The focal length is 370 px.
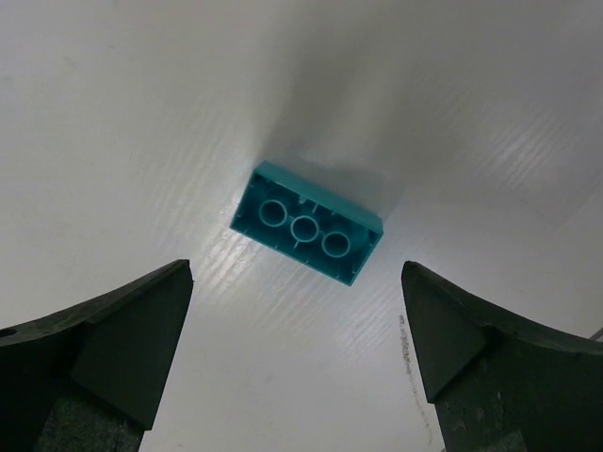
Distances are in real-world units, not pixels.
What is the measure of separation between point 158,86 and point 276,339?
0.151 meters

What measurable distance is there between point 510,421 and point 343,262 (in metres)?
0.110

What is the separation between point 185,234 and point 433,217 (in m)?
0.131

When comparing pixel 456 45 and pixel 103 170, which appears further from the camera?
pixel 103 170

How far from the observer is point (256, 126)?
0.176 meters

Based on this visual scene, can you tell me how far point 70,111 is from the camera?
0.185 m

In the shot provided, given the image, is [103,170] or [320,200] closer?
[320,200]

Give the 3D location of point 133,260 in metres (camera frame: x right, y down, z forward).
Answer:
(-0.102, 0.021, 0.212)

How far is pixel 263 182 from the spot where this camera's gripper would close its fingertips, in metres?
0.051

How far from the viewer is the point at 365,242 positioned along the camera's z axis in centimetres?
17.0

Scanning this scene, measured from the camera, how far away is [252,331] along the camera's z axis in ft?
0.720

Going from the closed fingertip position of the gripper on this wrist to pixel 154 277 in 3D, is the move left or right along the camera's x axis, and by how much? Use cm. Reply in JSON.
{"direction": "left", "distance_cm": 4.6}

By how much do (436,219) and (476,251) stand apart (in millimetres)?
27

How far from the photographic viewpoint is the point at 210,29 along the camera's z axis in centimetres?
16.3

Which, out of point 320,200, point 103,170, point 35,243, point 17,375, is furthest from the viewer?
point 35,243

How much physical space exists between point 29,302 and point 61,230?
0.209ft

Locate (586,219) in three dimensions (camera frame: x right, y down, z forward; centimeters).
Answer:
(13.0, -0.2, 17.1)

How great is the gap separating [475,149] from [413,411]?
161 mm

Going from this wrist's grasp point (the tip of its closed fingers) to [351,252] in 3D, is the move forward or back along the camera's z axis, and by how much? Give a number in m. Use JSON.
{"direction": "forward", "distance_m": 0.026}

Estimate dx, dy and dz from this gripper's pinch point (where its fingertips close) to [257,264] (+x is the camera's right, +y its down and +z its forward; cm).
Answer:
(-2.3, 0.3, 5.3)

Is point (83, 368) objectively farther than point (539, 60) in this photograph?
No

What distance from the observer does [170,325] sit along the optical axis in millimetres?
128

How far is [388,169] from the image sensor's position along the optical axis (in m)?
0.175

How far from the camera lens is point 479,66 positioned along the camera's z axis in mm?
154

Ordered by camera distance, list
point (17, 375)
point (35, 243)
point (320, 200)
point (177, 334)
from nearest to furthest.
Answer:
point (17, 375) < point (177, 334) < point (320, 200) < point (35, 243)

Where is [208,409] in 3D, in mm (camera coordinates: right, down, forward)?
(-68, 125, 248)

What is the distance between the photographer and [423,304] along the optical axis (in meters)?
0.123
